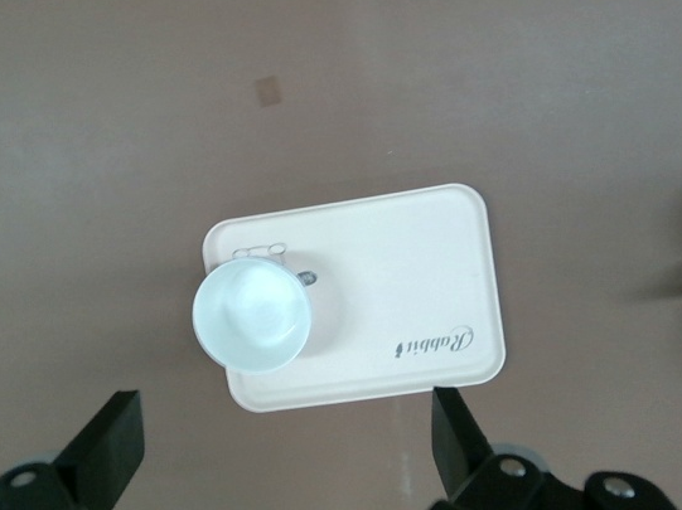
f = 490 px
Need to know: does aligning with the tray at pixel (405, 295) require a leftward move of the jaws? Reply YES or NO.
NO
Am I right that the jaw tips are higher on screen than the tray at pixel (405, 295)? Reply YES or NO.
NO
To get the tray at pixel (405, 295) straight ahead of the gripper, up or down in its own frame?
down
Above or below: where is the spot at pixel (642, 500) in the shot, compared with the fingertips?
below
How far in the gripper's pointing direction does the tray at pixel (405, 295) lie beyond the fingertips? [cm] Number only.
36.4
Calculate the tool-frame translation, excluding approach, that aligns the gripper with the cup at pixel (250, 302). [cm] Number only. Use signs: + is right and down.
-6.6, 6.7
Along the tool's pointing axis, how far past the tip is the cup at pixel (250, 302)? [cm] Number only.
36.1
